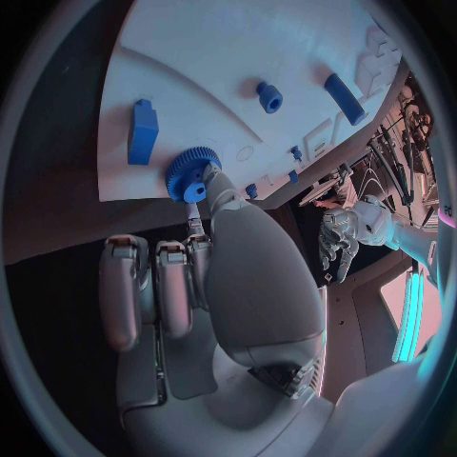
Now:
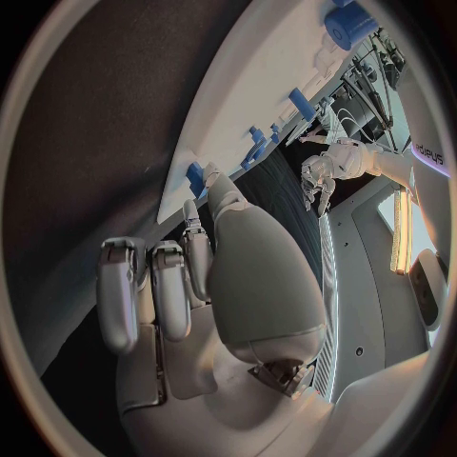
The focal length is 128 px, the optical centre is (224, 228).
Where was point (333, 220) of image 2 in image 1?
[332, 295]
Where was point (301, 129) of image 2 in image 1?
[316, 193]
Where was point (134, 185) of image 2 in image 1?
moved
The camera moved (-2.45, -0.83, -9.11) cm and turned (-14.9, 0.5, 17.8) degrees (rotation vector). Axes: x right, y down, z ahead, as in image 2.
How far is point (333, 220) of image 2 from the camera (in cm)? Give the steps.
Match in image 1: (332, 295)
Lens distortion: too large to triangulate
Depth by eye ≈ 217.1 cm
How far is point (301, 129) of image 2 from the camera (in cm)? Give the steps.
Match in image 1: (316, 193)
Lens distortion: too large to triangulate
Depth by eye ≈ 122.1 cm
